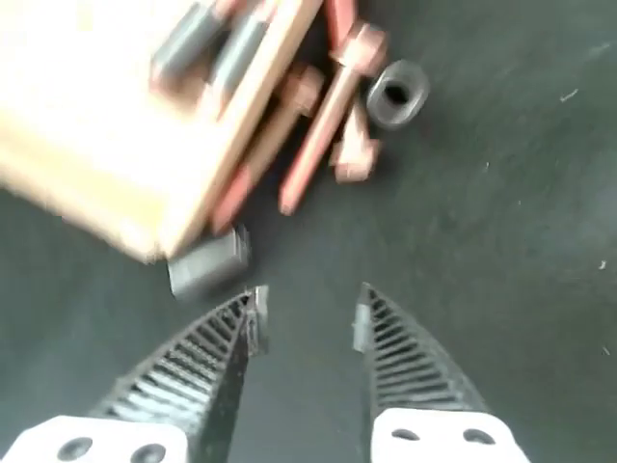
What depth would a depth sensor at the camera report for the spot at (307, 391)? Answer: 0.196 m.
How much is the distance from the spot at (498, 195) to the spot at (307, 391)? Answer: 0.116 m.
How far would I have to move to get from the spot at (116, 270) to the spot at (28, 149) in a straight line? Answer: 0.058 m.
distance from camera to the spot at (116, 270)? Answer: 0.185 m.
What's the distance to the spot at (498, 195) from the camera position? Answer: 0.174 m.
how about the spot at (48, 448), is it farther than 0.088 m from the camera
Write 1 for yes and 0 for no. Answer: 0
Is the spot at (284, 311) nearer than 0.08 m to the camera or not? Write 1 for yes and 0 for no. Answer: 0
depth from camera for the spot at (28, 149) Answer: 0.172 m.
